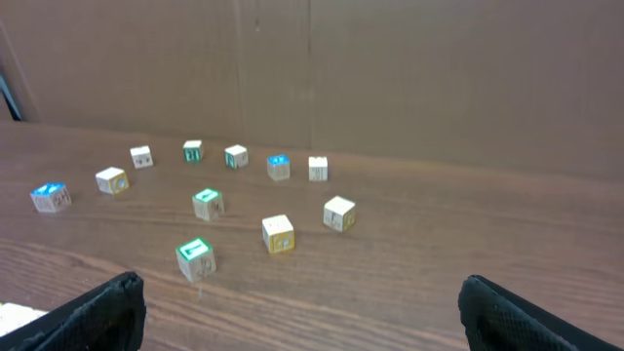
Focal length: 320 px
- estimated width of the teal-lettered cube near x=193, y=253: 3.7 cm
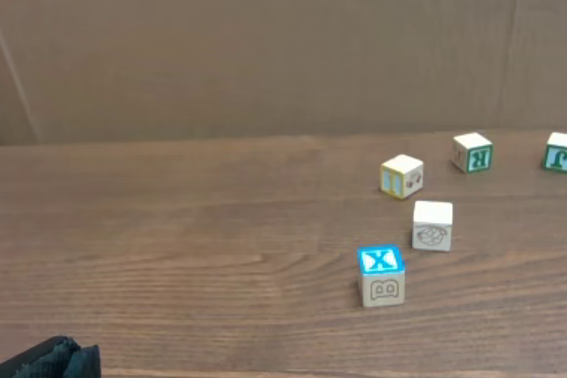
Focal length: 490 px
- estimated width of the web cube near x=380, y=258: 3.0 cm
